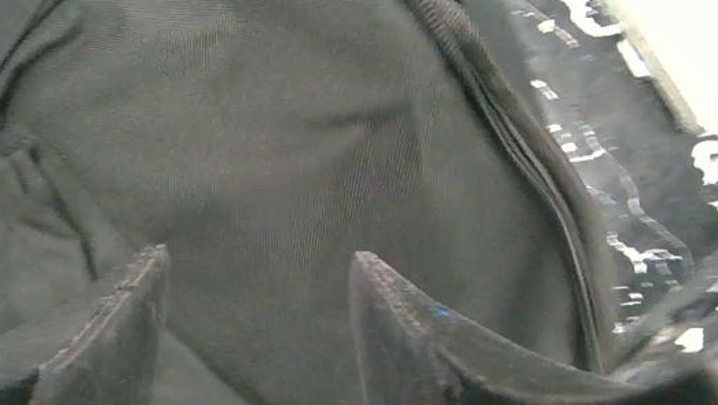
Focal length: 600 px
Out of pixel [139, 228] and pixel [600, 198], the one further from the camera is pixel [600, 198].
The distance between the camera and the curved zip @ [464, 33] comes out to 28.2 centimeters.
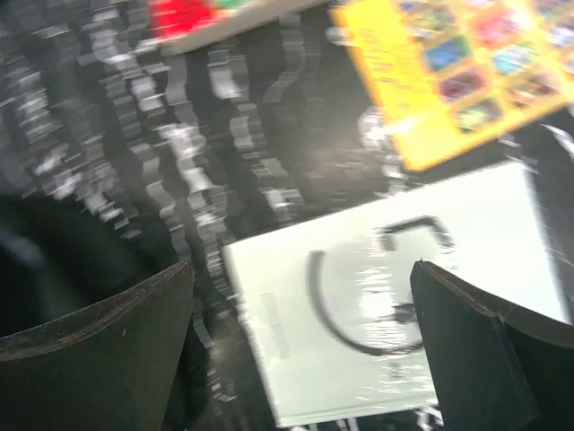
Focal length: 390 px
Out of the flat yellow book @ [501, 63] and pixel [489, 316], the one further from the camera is the flat yellow book @ [501, 63].
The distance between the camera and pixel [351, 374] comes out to 30.0 centimeters.
